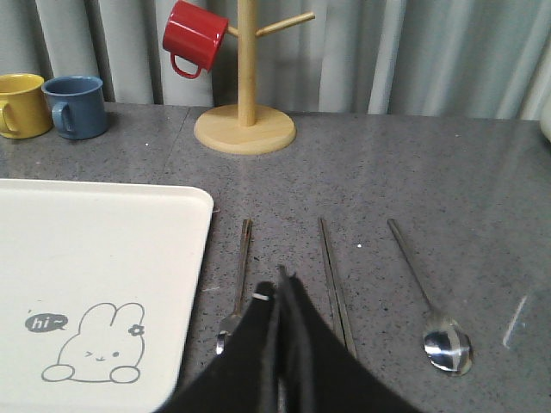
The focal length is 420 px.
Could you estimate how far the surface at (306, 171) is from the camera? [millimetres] 540mm
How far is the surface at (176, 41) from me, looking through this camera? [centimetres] 53.9cm
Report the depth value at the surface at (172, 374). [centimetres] 29.8cm
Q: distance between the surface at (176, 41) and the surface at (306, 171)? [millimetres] 233mm
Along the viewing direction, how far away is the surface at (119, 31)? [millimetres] 645mm
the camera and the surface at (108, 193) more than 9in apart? yep
